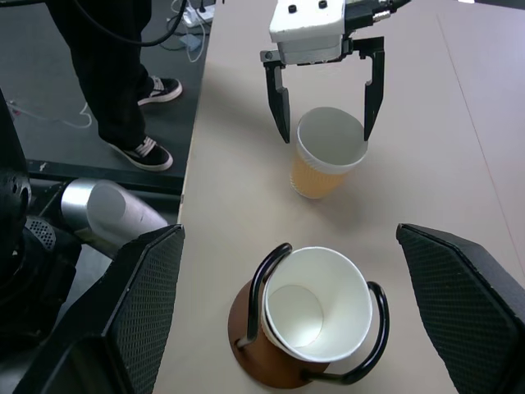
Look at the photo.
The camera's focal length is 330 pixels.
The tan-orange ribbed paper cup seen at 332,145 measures 2.5 inches across.
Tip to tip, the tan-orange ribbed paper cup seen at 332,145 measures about 3.8 inches.
